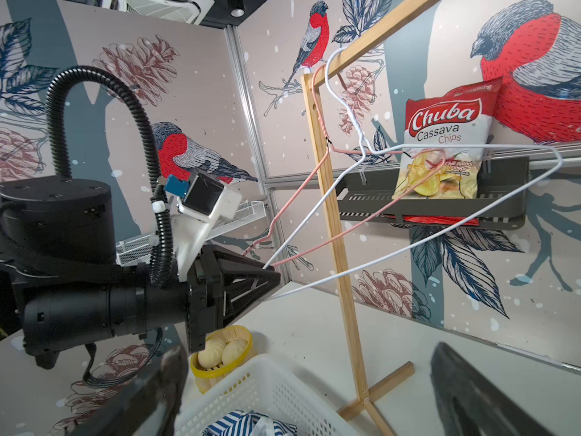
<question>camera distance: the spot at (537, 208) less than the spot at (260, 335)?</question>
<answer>yes</answer>
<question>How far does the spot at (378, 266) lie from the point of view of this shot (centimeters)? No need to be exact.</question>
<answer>79 cm</answer>
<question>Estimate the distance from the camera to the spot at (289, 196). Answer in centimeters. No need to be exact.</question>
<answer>97 cm</answer>
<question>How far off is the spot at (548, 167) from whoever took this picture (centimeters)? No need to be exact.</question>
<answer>39 cm</answer>
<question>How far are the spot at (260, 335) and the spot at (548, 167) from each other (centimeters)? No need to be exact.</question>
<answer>80 cm</answer>
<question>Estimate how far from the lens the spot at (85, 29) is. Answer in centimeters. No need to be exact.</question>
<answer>65 cm</answer>
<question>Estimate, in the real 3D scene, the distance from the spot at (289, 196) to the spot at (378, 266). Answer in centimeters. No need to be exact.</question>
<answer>41 cm</answer>
